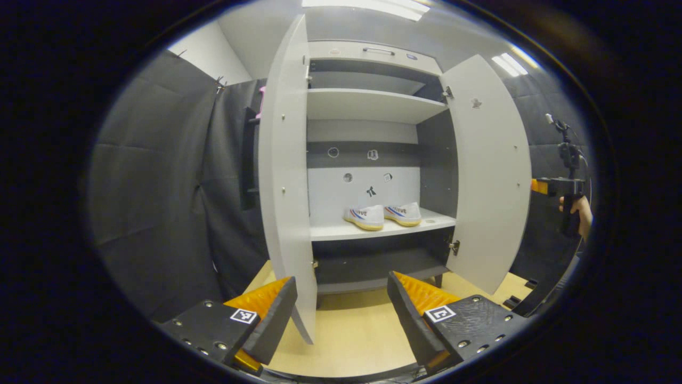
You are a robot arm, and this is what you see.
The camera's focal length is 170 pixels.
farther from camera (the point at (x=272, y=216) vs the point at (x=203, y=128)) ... The point at (x=203, y=128)
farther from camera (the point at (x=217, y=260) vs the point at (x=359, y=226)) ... The point at (x=217, y=260)
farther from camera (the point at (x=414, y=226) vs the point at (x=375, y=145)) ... The point at (x=375, y=145)
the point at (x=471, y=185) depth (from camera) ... 38.5 cm
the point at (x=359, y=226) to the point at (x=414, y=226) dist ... 17.5 cm
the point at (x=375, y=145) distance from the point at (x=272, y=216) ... 60.4 cm
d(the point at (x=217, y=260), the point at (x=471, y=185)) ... 143.9 cm
